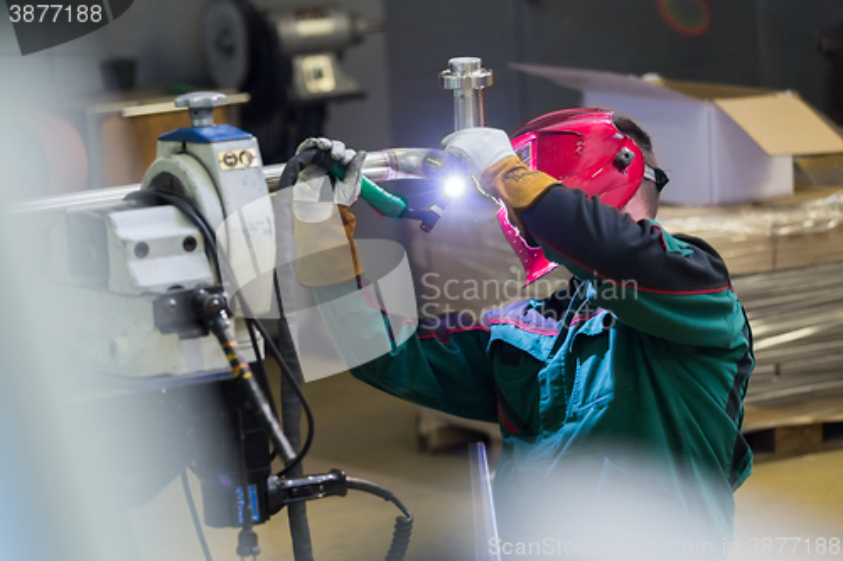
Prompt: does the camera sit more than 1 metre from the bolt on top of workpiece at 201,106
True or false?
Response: true

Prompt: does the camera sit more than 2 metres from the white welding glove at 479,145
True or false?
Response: true

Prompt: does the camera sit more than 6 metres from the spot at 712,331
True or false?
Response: false

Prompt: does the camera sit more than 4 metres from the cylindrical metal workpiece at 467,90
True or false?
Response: false

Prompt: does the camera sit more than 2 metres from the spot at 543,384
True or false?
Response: true

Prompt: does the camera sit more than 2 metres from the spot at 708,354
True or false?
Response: true

